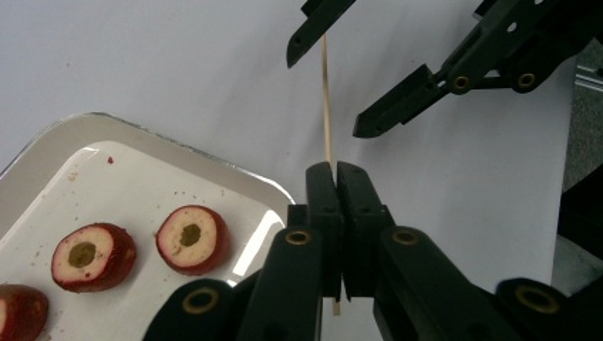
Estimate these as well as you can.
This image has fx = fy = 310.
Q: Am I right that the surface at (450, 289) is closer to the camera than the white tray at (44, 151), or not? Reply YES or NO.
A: YES
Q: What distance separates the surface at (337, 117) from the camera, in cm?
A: I'd estimate 18.4cm.
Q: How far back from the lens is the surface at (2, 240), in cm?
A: 15.3cm from the camera.
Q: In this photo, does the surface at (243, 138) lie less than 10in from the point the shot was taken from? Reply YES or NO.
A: YES
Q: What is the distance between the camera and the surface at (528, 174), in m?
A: Looks like 0.167m.
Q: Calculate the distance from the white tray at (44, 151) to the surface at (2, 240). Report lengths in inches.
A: Close to 1.9in.
